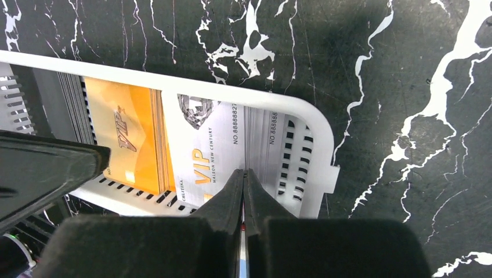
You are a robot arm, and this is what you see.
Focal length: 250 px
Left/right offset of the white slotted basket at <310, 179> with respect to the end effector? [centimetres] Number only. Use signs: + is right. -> 3.2
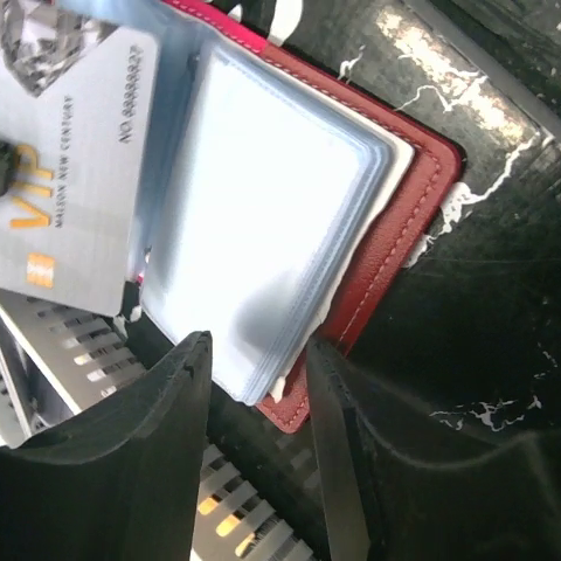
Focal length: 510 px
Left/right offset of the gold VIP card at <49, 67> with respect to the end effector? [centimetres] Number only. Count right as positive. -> -5.3
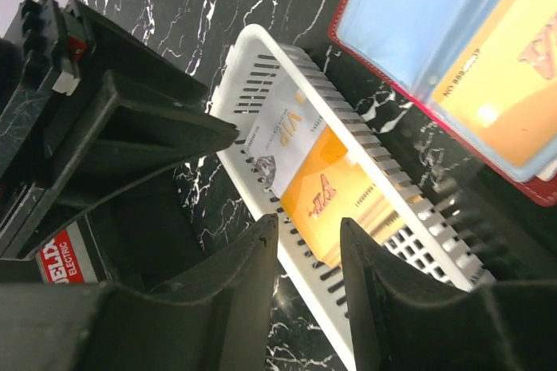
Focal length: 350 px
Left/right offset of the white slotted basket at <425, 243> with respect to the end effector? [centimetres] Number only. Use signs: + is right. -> 5.4
